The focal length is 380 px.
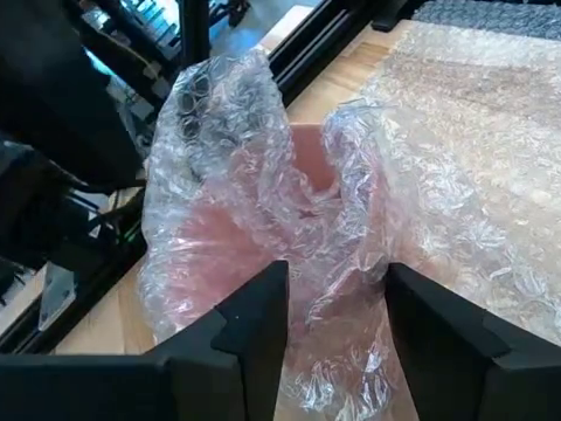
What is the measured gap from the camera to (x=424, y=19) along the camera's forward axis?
1.011 ft

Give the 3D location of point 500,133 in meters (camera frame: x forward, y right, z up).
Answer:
(0.203, 0.123, 0.043)

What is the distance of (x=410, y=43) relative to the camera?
0.30m

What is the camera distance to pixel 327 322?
4.27 inches

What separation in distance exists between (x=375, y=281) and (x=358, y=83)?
0.25 metres

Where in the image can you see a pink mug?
[310,176]

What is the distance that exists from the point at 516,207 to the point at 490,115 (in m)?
0.07

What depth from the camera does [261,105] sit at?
0.433ft

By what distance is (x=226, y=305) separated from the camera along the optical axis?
0.08 meters

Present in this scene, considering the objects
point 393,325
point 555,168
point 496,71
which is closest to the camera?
point 393,325

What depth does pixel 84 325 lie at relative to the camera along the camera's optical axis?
0.36 metres

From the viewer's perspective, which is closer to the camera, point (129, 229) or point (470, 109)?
point (470, 109)

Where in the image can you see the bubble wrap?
(332,234)

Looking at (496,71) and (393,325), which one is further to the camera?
(496,71)

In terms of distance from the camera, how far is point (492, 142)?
0.20 m

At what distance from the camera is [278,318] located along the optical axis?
8.5cm

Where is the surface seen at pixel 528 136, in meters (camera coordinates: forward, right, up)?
(0.192, 0.132, 0.040)

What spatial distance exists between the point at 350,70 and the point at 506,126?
17.1cm

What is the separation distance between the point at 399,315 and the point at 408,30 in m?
0.29
